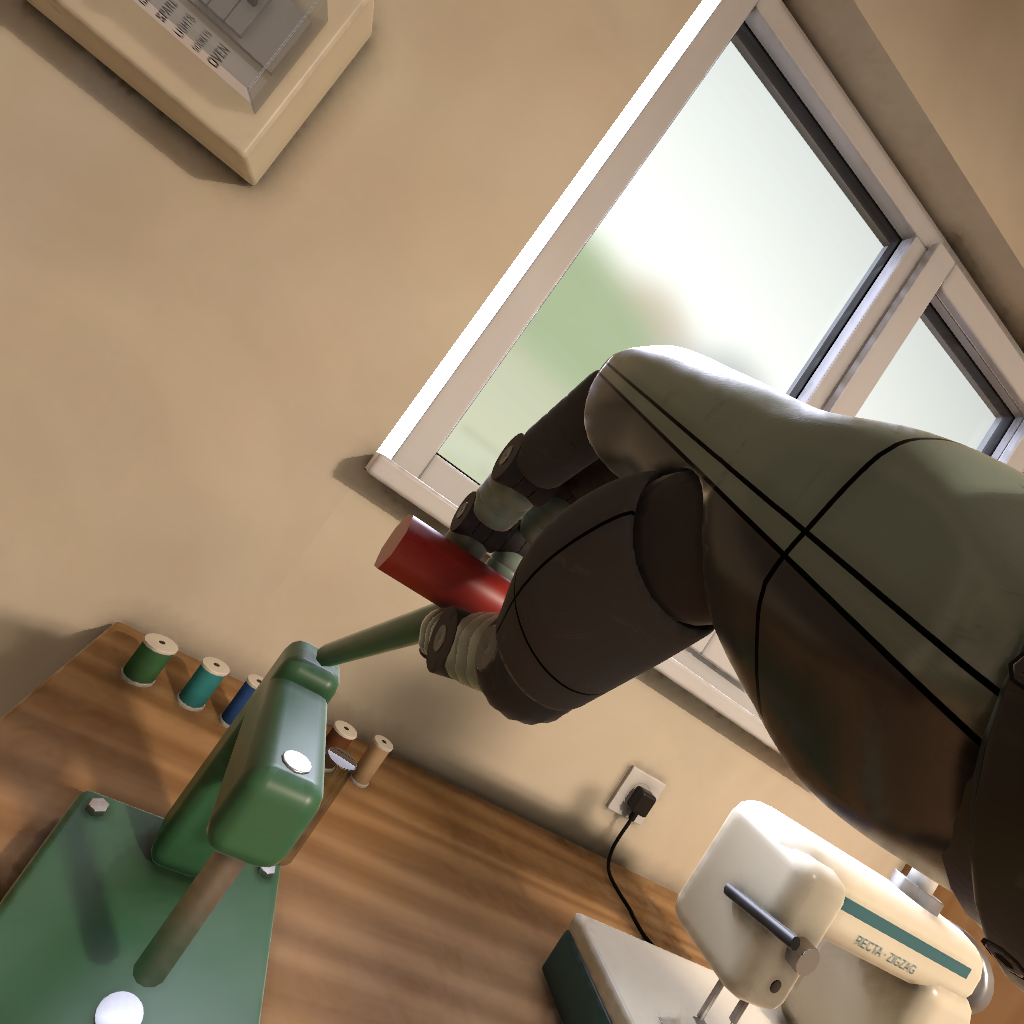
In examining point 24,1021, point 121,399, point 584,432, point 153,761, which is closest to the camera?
point 584,432

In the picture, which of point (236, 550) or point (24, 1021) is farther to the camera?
point (236, 550)

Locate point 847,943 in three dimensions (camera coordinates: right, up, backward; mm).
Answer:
(314, -404, -500)

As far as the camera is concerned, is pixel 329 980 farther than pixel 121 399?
No

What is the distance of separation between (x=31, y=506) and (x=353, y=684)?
1.425 ft

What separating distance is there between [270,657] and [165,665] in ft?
0.398

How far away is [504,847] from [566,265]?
0.871m

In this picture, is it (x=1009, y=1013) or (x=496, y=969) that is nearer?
(x=496, y=969)

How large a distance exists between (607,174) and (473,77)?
0.259m

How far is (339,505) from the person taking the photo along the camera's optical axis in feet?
2.339

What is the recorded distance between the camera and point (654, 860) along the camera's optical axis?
0.964 meters

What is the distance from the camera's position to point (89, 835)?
0.355 m

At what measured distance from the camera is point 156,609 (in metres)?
0.663

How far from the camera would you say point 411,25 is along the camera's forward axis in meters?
0.661

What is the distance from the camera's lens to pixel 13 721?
0.429 m

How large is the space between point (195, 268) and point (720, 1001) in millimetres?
1015

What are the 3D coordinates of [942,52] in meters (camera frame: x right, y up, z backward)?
(0.738, 0.788, -0.915)

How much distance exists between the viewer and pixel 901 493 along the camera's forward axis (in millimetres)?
65

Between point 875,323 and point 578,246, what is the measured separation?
65.2cm

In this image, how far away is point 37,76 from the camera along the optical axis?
56.1 cm

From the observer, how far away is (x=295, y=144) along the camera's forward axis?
2.102 feet

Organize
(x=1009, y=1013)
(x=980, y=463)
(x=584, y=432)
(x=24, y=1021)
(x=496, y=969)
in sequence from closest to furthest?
(x=980, y=463) < (x=584, y=432) < (x=24, y=1021) < (x=496, y=969) < (x=1009, y=1013)

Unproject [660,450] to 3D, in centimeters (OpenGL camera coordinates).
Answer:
(2.9, 1.2, -10.4)
